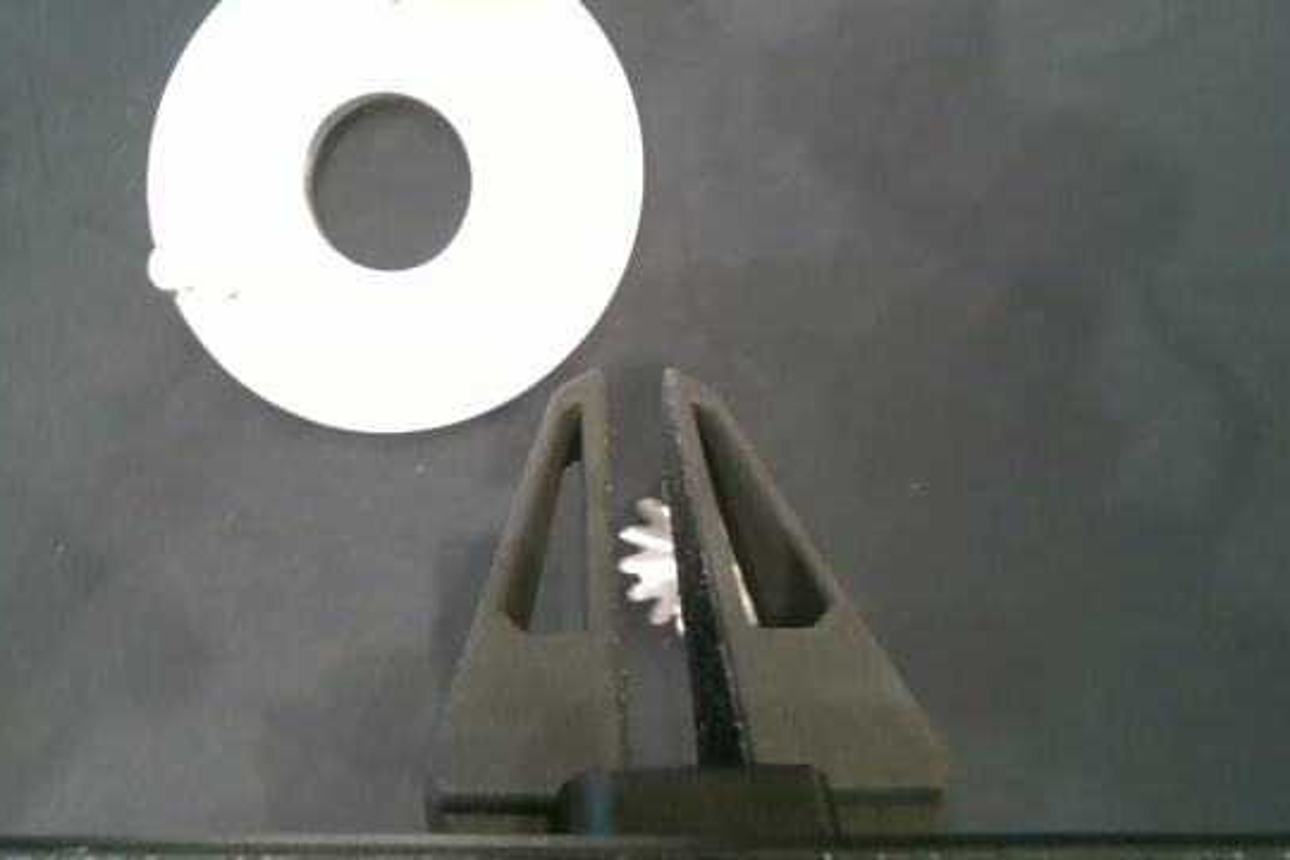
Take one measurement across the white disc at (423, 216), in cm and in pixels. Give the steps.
Real size ~ 14.0 cm
Edges: (149, 216), (639, 216)
Size in pixels = 639 - 149 = 490 px
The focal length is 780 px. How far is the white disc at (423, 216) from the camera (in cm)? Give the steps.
Depth = focal length * real size / size in pixels = 780 * 14.0 / 490 = 22.3 cm
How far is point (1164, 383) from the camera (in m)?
0.205
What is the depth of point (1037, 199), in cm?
20.6
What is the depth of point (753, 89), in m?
0.211
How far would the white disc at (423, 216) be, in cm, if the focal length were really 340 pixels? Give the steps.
Depth = focal length * real size / size in pixels = 340 * 14.0 / 490 = 9.7 cm
